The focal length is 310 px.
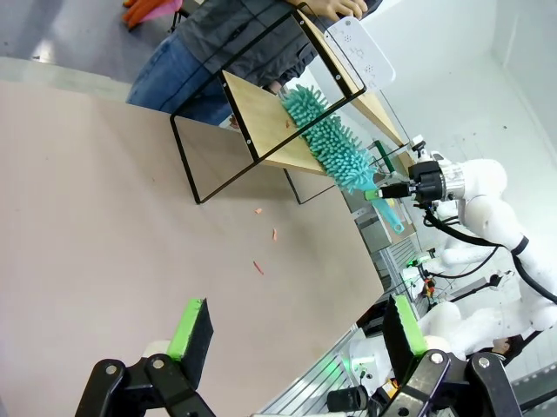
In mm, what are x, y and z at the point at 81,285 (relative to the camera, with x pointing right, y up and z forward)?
(-264, -79, 344)

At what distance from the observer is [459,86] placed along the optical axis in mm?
3504

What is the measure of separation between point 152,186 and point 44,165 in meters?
0.200

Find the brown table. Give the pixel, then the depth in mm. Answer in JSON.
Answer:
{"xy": [105, 174], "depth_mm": 449}

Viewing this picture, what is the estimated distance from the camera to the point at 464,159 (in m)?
3.594

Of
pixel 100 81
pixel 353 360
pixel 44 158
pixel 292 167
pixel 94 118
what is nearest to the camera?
pixel 44 158

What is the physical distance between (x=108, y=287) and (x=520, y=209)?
4.291m

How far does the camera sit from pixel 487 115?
131.33 inches

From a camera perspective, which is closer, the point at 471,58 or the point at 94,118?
the point at 94,118

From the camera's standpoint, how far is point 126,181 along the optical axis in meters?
0.479

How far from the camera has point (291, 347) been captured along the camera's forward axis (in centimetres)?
61.4

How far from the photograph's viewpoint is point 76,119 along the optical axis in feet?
1.429

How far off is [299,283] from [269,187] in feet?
0.905

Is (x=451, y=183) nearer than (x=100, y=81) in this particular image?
Yes

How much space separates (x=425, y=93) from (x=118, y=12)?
12.492ft

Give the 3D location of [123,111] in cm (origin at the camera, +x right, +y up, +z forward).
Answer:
(-31.8, 22.3, 53.5)

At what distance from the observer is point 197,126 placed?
2.319 ft

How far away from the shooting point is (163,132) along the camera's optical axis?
0.606 m
